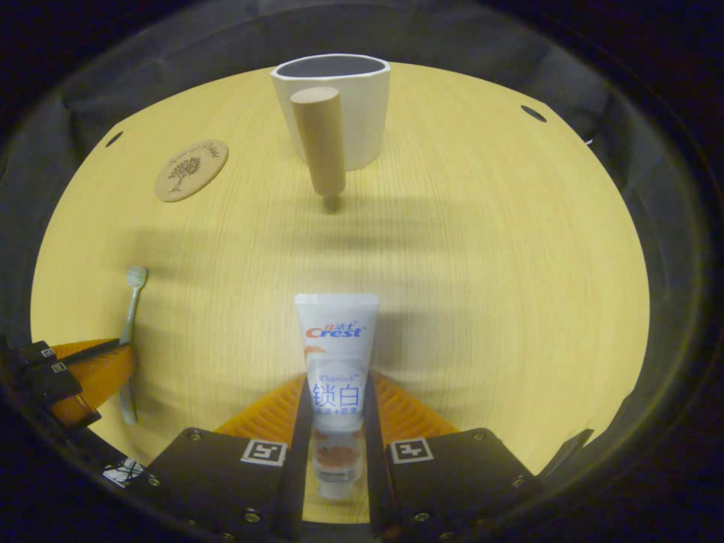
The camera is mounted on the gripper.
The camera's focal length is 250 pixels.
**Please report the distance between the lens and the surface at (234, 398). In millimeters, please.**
About 122 mm

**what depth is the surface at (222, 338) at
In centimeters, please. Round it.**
About 13 cm

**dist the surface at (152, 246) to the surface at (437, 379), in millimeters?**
About 247 mm

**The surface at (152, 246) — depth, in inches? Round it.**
About 6 in

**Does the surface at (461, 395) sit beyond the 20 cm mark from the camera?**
No

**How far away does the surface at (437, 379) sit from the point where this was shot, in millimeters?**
About 133 mm

